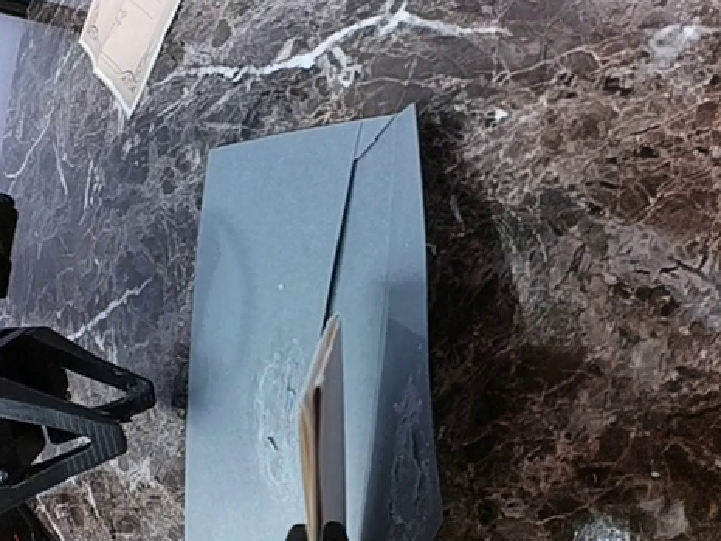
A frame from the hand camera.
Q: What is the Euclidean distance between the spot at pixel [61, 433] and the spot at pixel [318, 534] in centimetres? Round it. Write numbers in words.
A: twenty-three centimetres
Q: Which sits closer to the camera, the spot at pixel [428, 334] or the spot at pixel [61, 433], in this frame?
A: the spot at pixel [428, 334]
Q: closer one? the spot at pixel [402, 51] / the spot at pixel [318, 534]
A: the spot at pixel [318, 534]
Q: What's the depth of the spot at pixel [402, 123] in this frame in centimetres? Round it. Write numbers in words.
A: seventeen centimetres
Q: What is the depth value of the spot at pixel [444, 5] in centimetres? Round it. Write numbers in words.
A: sixteen centimetres
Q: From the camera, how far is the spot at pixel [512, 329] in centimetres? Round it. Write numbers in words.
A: fourteen centimetres
